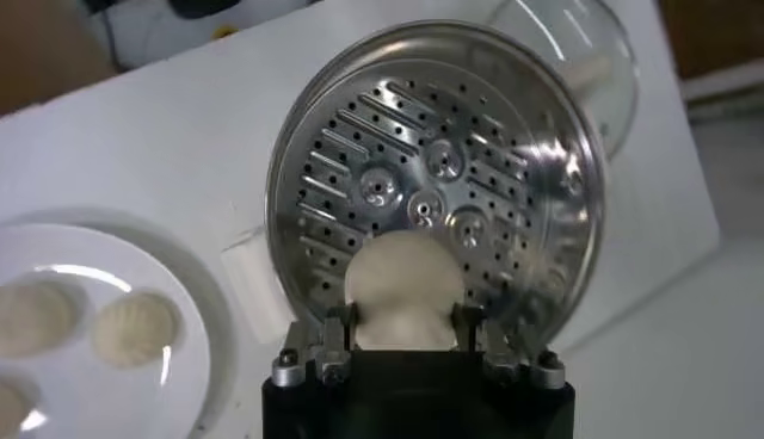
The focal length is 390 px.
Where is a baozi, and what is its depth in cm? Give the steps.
Pixel: (404, 286)
Endpoints: (345, 290), (464, 290)
Size in pixels = 464 - 345 = 119 px
Real size ≈ 7.3 cm
Distance = focal length * real size / size in pixels = 390 * 7.3 / 119 = 23.9 cm
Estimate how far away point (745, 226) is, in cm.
73.0
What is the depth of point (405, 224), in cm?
36.9
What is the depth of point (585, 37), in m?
0.582
